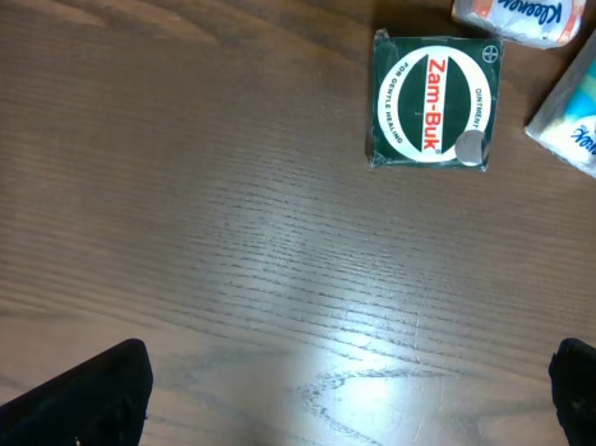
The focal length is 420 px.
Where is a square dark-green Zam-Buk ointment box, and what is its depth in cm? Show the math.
Position in the image: (435, 91)
Edges: (433, 167), (438, 37)
Span in pixels = √((438 - 433)² + (167 - 37)²) = 130 px
Physical span ≈ 6.1 cm
Depth = focal length × physical span / span in pixels = 420 × 6.1 / 130 = 19.7 cm
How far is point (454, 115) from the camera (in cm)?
20.3
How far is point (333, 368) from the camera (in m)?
0.27
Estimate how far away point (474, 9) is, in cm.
18.6
